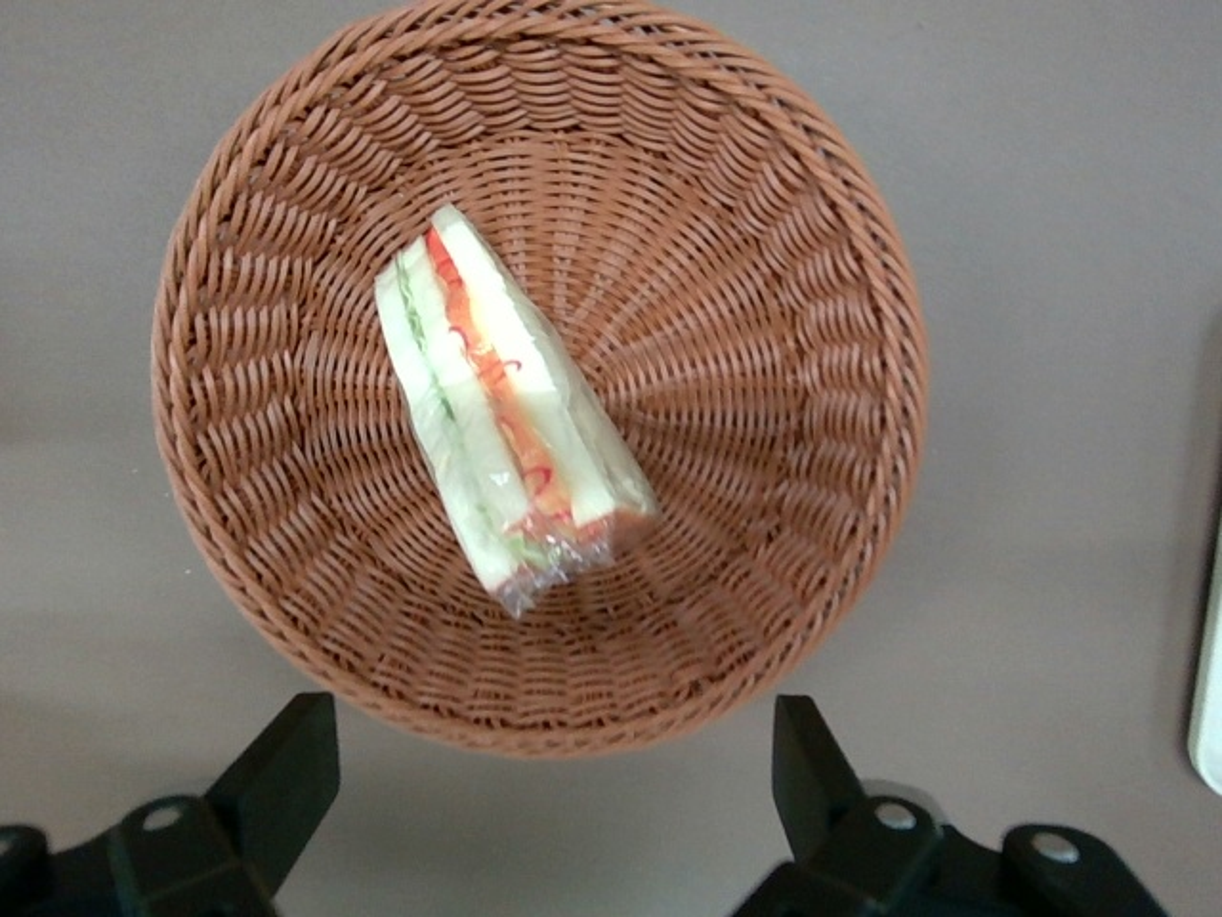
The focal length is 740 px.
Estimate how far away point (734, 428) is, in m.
0.320
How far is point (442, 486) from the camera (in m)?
0.230
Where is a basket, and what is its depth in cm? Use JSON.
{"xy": [766, 381], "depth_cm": 31.6}
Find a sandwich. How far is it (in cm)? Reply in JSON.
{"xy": [506, 428], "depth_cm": 22.6}
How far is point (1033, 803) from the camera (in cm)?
38.5
